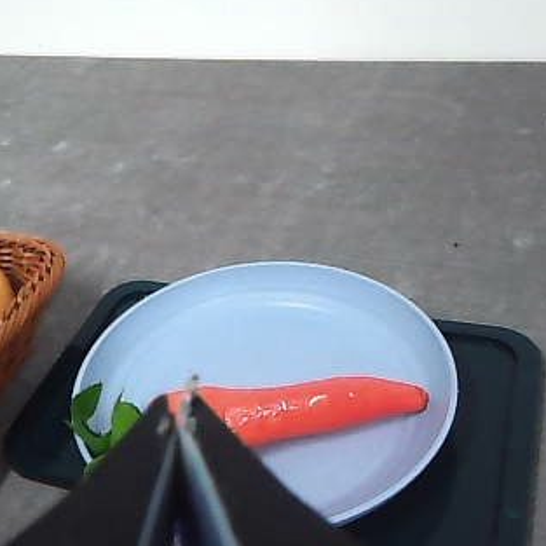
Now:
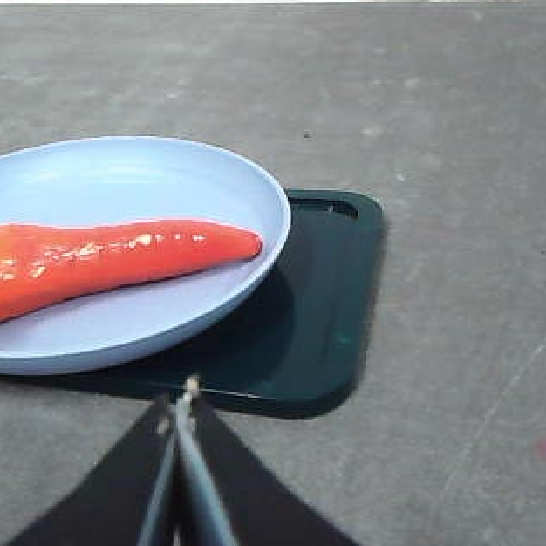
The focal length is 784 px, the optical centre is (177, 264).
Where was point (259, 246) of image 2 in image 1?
[425, 403]
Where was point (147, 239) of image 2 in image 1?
[324, 399]
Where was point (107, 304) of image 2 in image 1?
[287, 451]
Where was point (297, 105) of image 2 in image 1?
[444, 203]
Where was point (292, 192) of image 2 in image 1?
[448, 326]
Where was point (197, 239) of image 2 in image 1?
[370, 398]
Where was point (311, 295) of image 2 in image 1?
[476, 452]
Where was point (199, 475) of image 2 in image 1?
on the gripper
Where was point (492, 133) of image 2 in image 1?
out of view
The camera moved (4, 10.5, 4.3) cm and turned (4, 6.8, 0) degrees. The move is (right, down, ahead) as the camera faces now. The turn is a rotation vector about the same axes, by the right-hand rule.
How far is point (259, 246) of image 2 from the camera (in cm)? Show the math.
In image 1: (425, 403)
Lens distortion: small
Corrected for the turn = (425, 403) rotated by (-4, -6.8, 0) degrees = (329, 455)
Disparity in y = 455 − 246 = 209 px
Pixels from centre = 455 − 264 = 191 px
Depth = (focal length × move down − pixels from centre × move ahead) ÷ disparity = (784 × 10.5 − 191 × 4.3) ÷ 209 = (8232 − 821.3) ÷ 209 = 7410.7 ÷ 209 = 35.5 cm
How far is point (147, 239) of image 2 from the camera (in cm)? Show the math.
In image 1: (324, 399)
Lens distortion: small
Corrected for the turn = (324, 399) rotated by (-4, -6.8, 0) degrees = (231, 454)
Disparity in y = 454 − 239 = 215 px
Pixels from centre = 454 − 264 = 190 px
Depth = (focal length × move down − pixels from centre × move ahead) ÷ disparity = (784 × 10.5 − 190 × 4.3) ÷ 215 = (8232 − 817) ÷ 215 = 7415 ÷ 215 = 34.5 cm
